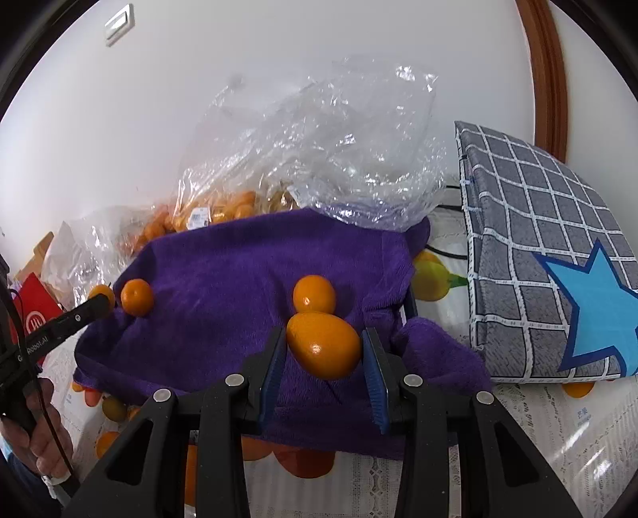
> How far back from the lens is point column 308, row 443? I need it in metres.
About 0.109 metres from the camera.
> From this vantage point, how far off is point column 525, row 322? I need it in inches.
Its depth is about 4.8 inches.
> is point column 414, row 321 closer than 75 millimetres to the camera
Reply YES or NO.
NO.
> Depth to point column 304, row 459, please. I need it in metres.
About 0.112 metres from the camera.
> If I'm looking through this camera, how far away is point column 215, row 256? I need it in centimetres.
Roughly 28.0 centimetres from the viewpoint.
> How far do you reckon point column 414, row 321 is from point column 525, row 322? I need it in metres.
Straight line: 0.086 metres.
